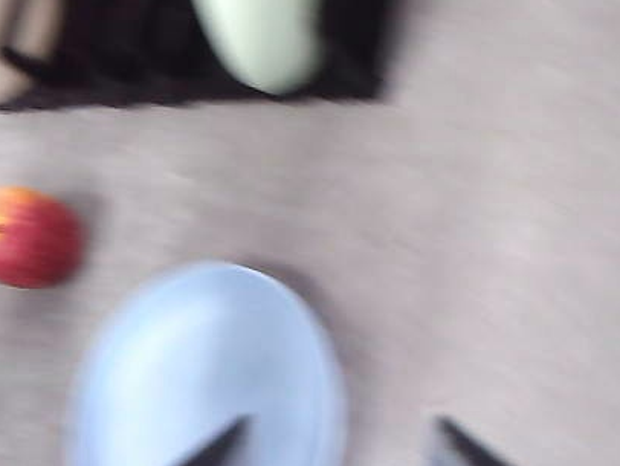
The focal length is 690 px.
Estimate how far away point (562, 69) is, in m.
0.404
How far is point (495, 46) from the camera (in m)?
0.427
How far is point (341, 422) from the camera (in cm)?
40.8
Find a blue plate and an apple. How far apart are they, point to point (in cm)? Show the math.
Blue plate: at (214, 346), depth ≈ 46.4 cm
Apple: at (23, 236), depth ≈ 49.2 cm
Difference in the image plane ≈ 16.0 cm
Depth difference = 49.2 - 46.4 = 2.8 cm
Distance = sqrt(difference in the image plane^2 + depth difference^2) = sqrt(16.0^2 + 2.8^2) = 16.2 cm
